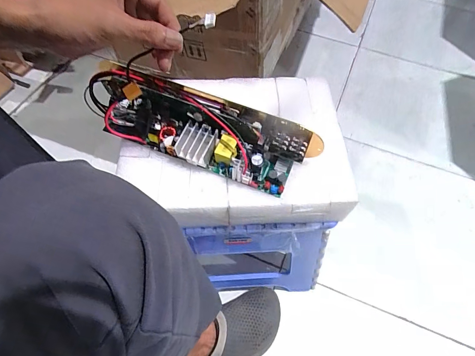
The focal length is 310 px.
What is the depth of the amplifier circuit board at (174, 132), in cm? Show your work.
Edges: (93, 76), (313, 157)
Real size ≈ 27.7 cm
Apparent size = √((313 − 93)² + (157 − 76)²) = 234 px
Depth = focal length × real size ÷ apparent size = 310 × 27.7 ÷ 234 = 36.7 cm
